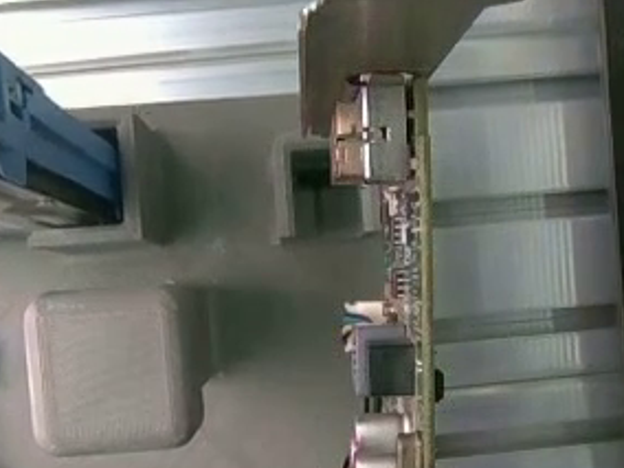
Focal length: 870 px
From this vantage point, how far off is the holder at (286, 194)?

approx. 0.253 m

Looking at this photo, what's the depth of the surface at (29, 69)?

approx. 0.302 m

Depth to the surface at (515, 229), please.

approx. 0.299 m

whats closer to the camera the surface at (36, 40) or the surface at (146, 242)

the surface at (146, 242)

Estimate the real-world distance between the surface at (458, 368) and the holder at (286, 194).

approx. 0.093 m

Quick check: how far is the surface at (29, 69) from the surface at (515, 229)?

approx. 0.174 m

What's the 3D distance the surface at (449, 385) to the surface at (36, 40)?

approx. 0.183 m

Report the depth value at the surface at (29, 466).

approx. 0.287 m

